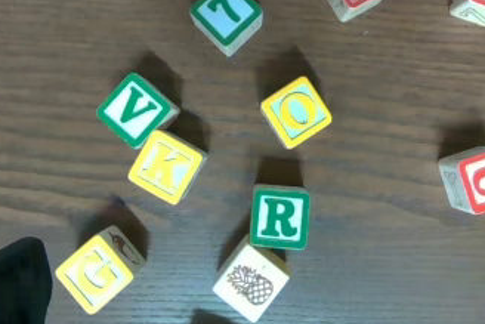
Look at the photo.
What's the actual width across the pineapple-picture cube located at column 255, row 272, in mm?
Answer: roughly 32 mm
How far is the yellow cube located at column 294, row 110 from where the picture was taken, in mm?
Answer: roughly 259 mm
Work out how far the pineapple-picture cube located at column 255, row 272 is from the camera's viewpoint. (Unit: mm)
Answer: roughly 250 mm
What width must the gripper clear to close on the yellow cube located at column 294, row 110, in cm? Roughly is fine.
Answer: roughly 3 cm
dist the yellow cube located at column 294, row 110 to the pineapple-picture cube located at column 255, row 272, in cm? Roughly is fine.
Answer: roughly 9 cm
